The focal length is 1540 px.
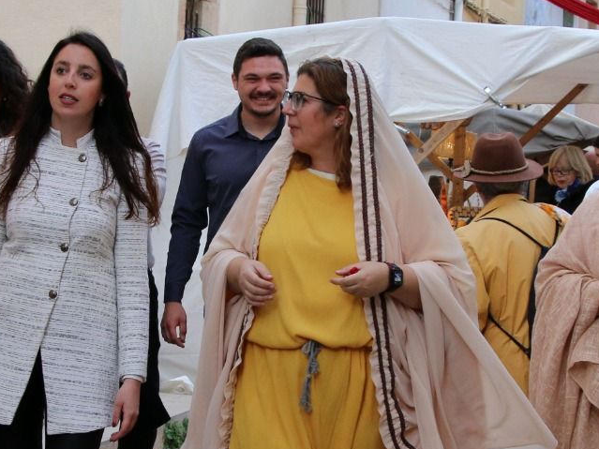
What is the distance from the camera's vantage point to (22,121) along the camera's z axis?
4644 mm

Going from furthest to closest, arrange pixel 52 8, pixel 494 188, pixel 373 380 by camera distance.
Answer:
pixel 52 8
pixel 494 188
pixel 373 380

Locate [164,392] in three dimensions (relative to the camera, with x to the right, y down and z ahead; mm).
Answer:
(-910, 1130, 10336)

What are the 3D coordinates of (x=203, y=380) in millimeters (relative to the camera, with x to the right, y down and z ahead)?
(-290, 472, 4659)

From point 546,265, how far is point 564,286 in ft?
0.62

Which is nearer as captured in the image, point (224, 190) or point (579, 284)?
point (579, 284)

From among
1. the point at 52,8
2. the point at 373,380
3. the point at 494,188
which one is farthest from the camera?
the point at 52,8

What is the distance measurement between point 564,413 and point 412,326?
86 centimetres

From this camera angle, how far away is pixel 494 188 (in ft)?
20.1

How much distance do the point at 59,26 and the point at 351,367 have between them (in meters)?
6.32

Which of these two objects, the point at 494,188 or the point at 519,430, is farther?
the point at 494,188

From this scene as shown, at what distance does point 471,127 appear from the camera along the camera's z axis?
14492 millimetres

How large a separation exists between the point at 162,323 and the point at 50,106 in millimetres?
1164

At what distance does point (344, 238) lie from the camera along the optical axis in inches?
176

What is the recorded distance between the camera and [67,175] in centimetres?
457

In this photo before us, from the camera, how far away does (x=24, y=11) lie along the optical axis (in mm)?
10313

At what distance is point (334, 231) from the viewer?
4.49 m

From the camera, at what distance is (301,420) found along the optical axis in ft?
14.5

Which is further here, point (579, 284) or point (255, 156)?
point (255, 156)

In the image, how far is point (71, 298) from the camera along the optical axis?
4.49 metres

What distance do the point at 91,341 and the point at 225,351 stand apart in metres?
0.40

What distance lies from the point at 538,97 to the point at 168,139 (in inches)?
124

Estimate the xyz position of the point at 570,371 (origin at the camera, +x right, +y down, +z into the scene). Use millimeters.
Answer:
(897, 487, 5077)
